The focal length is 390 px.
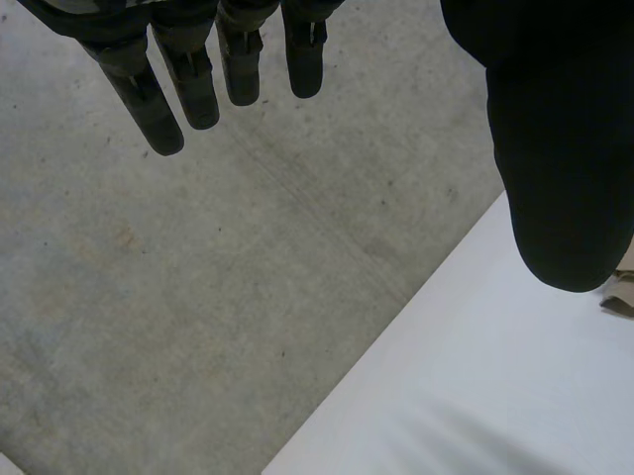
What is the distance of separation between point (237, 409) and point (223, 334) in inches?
4.62

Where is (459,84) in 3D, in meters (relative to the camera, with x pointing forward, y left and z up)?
(0.751, -0.274, 0.304)

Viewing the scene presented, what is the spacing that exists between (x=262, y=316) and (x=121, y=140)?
0.362 m

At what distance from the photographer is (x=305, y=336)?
2.097 feet

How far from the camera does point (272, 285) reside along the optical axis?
2.095ft

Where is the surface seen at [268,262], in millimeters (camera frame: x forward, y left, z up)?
(642, 81, -36)

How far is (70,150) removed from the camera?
0.602m

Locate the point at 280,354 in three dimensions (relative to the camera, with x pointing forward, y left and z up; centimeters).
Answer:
(62.8, 6.0, -18.5)

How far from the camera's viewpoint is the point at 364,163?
694mm

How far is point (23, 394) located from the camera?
55.3 cm

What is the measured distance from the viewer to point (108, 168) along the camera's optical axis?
0.609 m

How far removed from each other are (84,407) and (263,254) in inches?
13.56

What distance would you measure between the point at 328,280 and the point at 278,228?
12.1 centimetres

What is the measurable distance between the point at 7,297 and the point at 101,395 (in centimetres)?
19.8

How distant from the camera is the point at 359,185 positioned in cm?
68.8

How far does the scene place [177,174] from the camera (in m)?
0.630

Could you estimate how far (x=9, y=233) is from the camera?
572 mm

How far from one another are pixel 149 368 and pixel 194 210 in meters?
0.254
